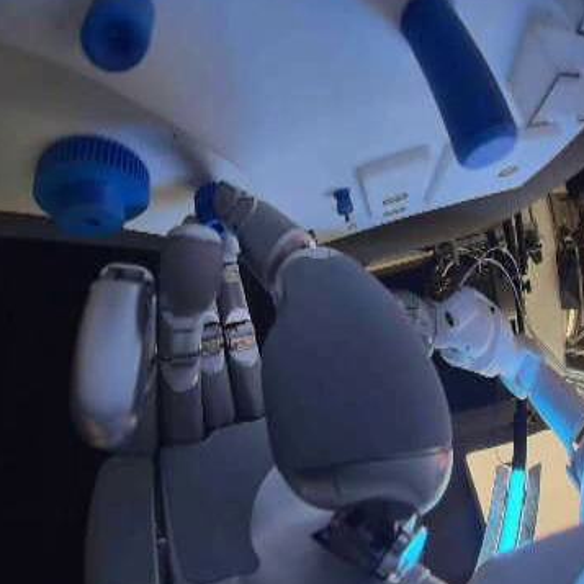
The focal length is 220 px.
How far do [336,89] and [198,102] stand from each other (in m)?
0.055

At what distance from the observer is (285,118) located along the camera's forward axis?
8.8cm

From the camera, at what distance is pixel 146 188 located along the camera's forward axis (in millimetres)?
90

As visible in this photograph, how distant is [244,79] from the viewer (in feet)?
0.209

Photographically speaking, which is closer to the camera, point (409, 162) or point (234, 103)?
point (234, 103)

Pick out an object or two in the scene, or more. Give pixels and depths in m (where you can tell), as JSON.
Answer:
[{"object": "smooth cylinder", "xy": [460, 77]}, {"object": "rounded knob", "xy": [120, 22]}, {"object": "toothed blue gear", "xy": [94, 182], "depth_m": 0.066}]

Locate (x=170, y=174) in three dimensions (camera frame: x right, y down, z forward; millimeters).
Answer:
(-65, -52, 102)

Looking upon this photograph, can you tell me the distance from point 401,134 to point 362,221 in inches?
6.00

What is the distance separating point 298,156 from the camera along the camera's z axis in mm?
118

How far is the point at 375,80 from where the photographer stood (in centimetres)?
7.3

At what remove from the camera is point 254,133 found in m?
0.092

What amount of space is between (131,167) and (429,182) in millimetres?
219

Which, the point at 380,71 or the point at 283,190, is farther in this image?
the point at 283,190

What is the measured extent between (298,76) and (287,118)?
0.021m

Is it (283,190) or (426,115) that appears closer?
(426,115)

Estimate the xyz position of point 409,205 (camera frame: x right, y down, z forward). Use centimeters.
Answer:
(12.8, -7.4, 21.4)

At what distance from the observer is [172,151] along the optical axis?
0.086 m

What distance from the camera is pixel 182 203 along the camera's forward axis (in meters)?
0.132
